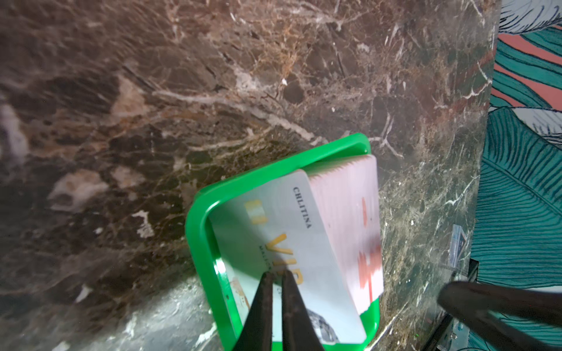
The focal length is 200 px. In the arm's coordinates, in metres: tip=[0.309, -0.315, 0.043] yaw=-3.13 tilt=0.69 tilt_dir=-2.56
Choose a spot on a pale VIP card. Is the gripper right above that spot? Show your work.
Pale VIP card: pixel (282, 236)
Spot straight below the gripper: (245, 256)
Gap right in the image ≈ 0.000 m
Gap up in the image ≈ 0.024 m
Image right, in the arm's axes = (cos(yaw), sin(yaw)) = (cos(-3.13), sin(-3.13)) = (-1.000, -0.012)
Image up, in the arm's axes = (-sin(yaw), cos(yaw)) = (0.012, -1.000)
Move = gap right × image right + gap up × image up = 0.000 × (-1.000, -0.012) + 0.024 × (0.012, -1.000) = (0.000, -0.024) m
Goal = tip + move = (0.309, -0.315) + (0.000, -0.024) = (0.309, -0.339) m
Length of the move = √(0.000² + (-0.024)²) = 0.024 m
Lined up (within 0.02 m)? 0.024 ≥ 0.02, so no
